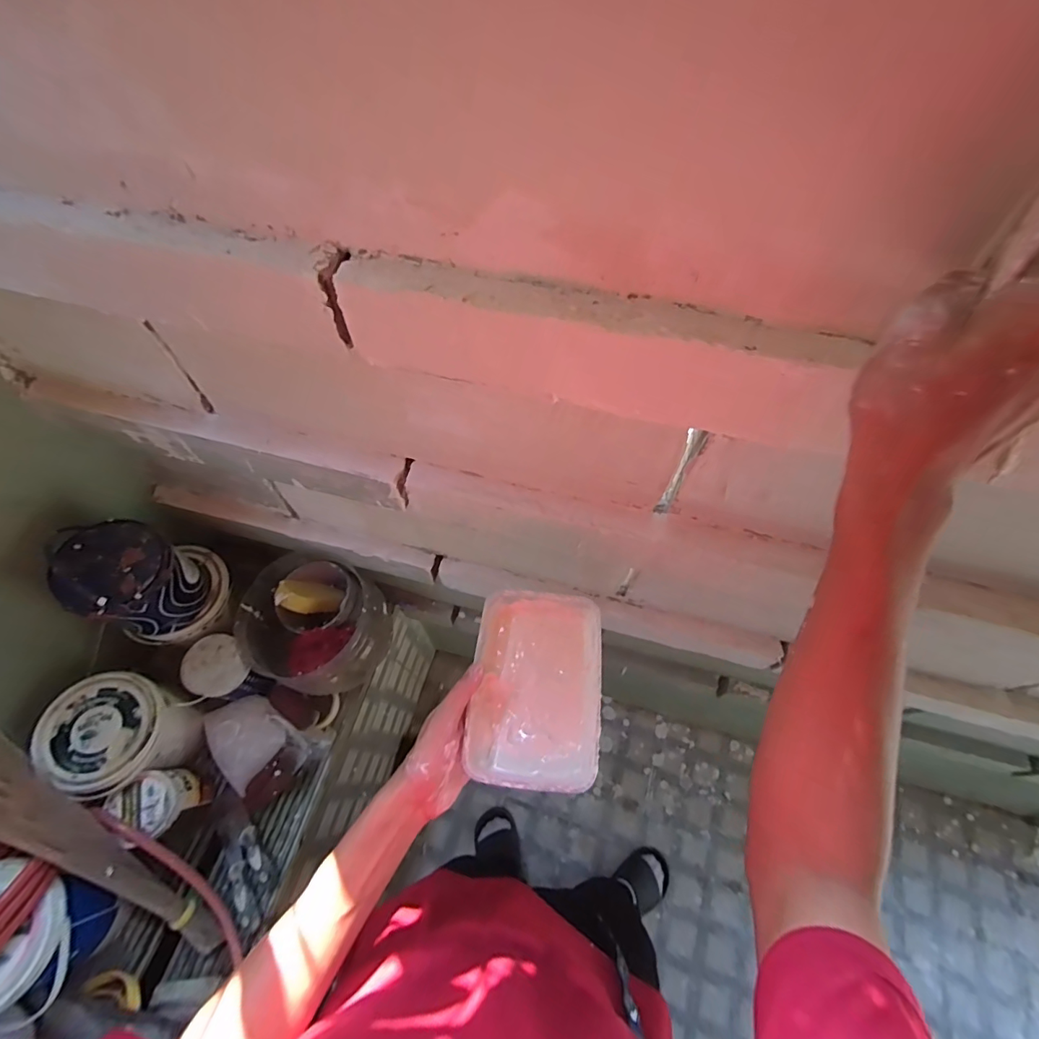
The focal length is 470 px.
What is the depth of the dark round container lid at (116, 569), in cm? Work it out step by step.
Edge pixels: (46, 565), (170, 565)
Physical size ≈ 18.8 cm
Size in pixels = 170 - 46 = 124 px
Distance from the camera = focal length · physical size / size in pixels = 470 · 18.8 / 124 = 71.3 cm
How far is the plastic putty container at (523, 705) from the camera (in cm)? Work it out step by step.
Edge pixels: (532, 591), (532, 792)
Physical size ≈ 18.6 cm
Size in pixels = 792 - 591 = 201 px
Distance from the camera = focal length · physical size / size in pixels = 470 · 18.6 / 201 = 43.5 cm
